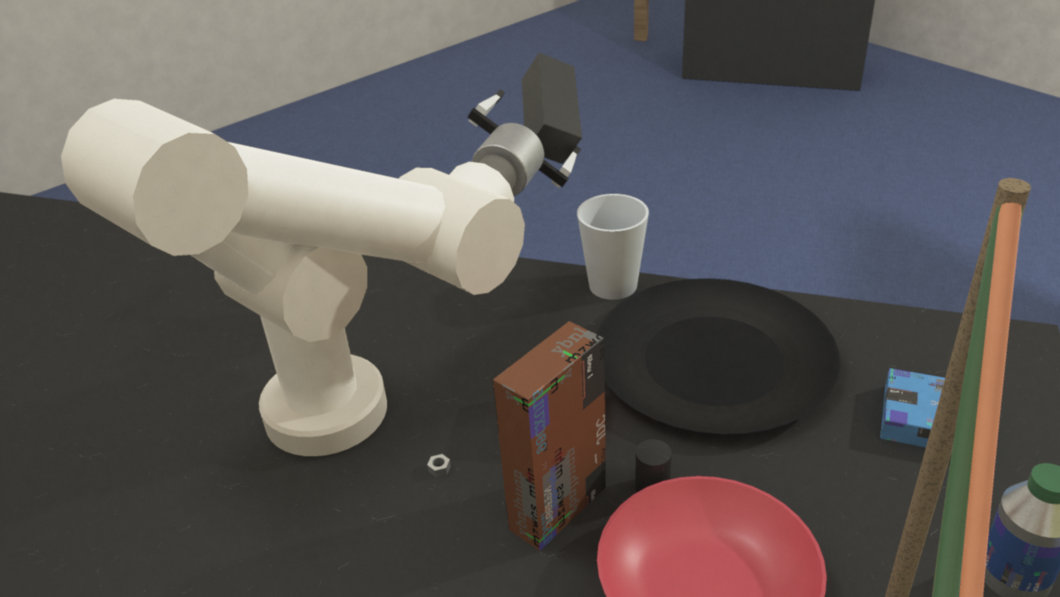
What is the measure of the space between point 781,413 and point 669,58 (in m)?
3.203

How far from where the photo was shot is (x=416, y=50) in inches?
159.85

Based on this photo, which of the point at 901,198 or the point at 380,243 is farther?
the point at 901,198

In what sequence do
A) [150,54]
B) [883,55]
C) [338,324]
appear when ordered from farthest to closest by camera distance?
[883,55] → [150,54] → [338,324]

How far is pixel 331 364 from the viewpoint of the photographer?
91.5cm

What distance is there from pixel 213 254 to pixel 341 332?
175 mm

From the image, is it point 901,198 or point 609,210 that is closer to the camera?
point 609,210

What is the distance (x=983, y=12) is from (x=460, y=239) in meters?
3.347

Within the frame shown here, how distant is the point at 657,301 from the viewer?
109.3 centimetres

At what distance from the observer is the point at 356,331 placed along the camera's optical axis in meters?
1.103

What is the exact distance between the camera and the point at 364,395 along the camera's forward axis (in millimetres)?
960

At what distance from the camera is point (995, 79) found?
141.01 inches

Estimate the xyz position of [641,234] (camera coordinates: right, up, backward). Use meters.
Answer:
(0.128, 0.073, -1.076)

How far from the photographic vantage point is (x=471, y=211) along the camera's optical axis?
862 millimetres

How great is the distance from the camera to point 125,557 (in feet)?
2.801

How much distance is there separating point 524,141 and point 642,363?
27.2cm

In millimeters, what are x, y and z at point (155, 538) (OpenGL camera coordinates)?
(-348, -222, -869)
